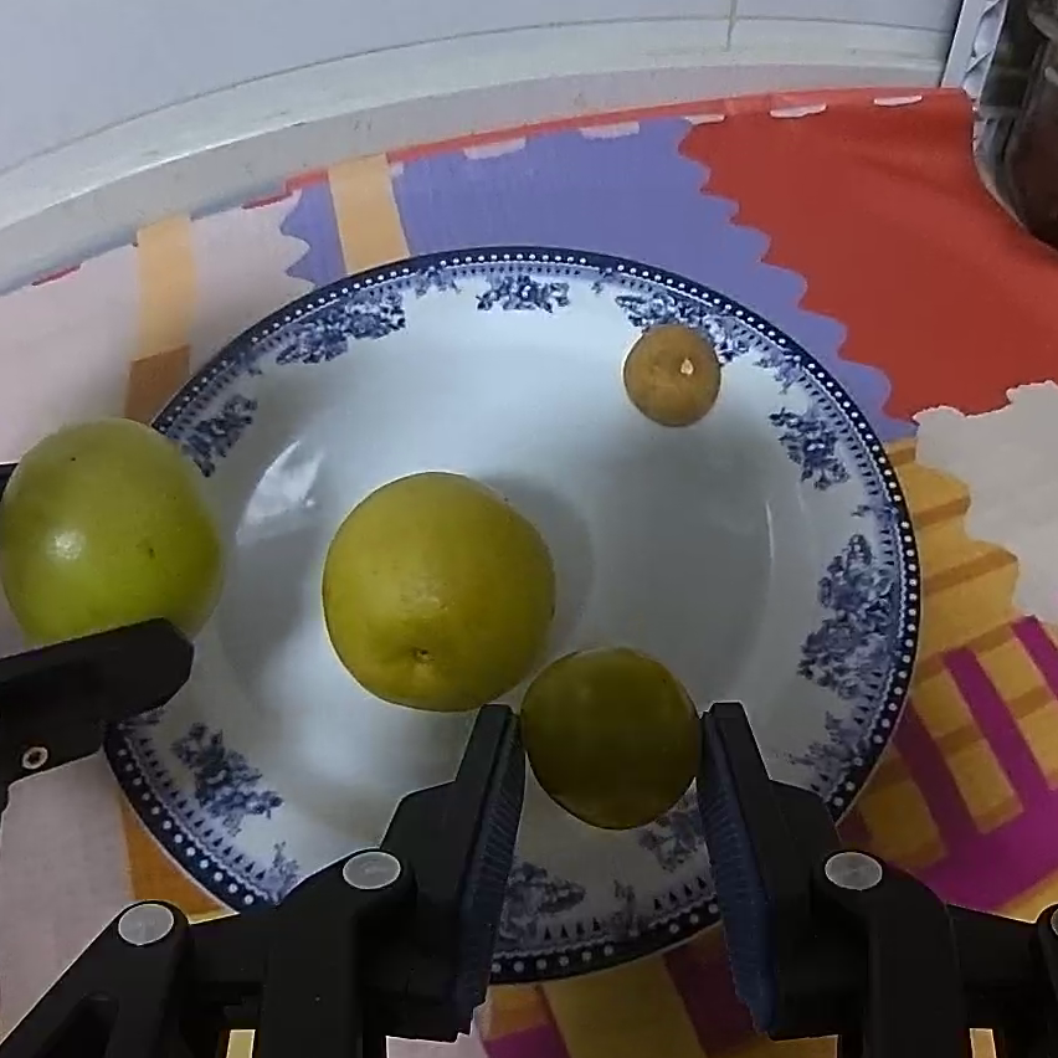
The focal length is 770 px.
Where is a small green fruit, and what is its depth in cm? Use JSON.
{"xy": [611, 736], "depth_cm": 11.5}
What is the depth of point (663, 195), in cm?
29.2
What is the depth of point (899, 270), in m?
0.277
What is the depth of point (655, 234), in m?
0.280
